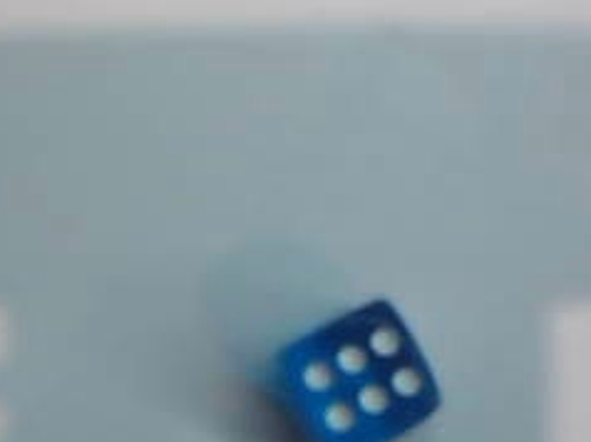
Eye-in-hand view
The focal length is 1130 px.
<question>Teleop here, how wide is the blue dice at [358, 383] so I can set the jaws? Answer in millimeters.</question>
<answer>Approximately 12 millimeters.</answer>
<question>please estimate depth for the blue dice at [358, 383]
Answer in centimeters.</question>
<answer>Approximately 10.0 centimeters.</answer>
